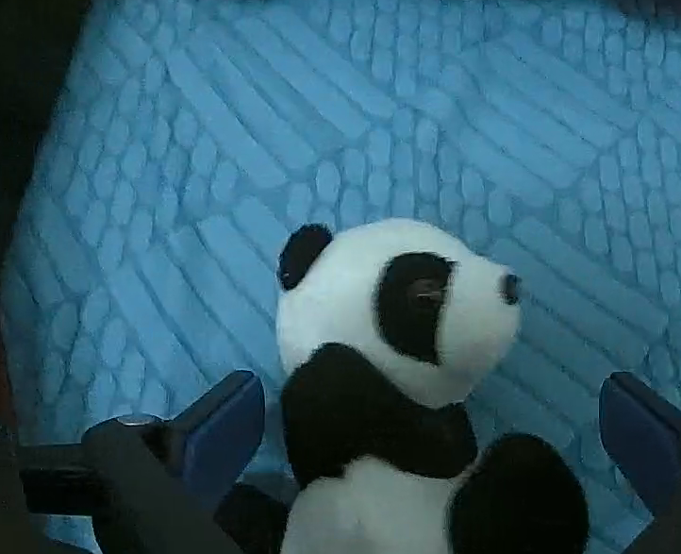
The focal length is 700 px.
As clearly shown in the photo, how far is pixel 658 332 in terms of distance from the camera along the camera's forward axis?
20.7cm

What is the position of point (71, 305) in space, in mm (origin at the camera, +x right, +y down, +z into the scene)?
(-79, 9, 198)

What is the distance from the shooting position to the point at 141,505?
0.083 meters

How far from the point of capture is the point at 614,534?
182mm

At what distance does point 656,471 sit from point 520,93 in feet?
0.511

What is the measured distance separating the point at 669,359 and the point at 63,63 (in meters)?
0.221

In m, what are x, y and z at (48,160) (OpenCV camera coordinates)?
(-0.094, -0.035, 0.212)

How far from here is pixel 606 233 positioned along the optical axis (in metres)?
0.216

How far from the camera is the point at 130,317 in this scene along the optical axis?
19.8cm

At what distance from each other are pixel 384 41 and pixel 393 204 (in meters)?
0.061

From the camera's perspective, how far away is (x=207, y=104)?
8.61 inches

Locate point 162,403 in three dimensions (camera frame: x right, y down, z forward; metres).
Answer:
(-0.050, 0.035, 0.192)

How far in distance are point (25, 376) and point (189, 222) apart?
6.7cm

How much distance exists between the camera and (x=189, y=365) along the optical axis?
0.195 meters

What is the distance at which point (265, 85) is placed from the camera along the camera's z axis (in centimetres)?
22.4

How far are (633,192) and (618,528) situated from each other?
111 mm

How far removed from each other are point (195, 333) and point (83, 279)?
0.124 ft

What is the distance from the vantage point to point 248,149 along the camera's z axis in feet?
0.704
